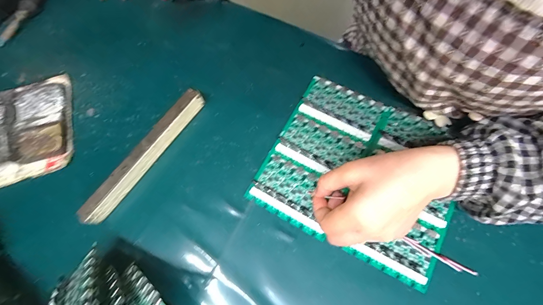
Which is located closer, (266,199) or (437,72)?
(437,72)

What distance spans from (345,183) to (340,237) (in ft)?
0.18

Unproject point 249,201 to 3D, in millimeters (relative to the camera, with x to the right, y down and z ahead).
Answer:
(-26, 60, 311)

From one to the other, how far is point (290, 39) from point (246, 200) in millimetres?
245

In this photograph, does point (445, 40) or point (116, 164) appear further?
point (116, 164)

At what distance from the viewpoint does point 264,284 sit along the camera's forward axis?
286mm

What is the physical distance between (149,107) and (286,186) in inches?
8.82

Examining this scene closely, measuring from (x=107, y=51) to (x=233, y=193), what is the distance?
0.30 m

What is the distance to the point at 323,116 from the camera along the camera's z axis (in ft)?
1.10

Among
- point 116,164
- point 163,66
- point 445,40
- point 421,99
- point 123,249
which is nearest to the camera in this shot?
point 445,40

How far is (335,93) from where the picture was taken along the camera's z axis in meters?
0.35

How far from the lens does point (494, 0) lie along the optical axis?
17.9 cm

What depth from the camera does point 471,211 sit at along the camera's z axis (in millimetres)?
262

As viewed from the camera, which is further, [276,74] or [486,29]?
[276,74]

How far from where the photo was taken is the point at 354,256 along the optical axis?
0.925 ft

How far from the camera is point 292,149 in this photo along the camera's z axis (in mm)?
325

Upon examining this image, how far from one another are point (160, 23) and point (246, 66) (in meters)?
0.16

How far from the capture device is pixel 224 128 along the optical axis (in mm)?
347

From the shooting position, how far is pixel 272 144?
33.2cm

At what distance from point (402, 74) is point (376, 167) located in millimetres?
112

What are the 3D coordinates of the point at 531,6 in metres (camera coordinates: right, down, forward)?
(0.175, -0.099, 0.173)

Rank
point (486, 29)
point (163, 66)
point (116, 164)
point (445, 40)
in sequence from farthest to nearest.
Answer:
point (163, 66), point (116, 164), point (445, 40), point (486, 29)

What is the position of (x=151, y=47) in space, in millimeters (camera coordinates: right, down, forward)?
(-185, -162, 397)
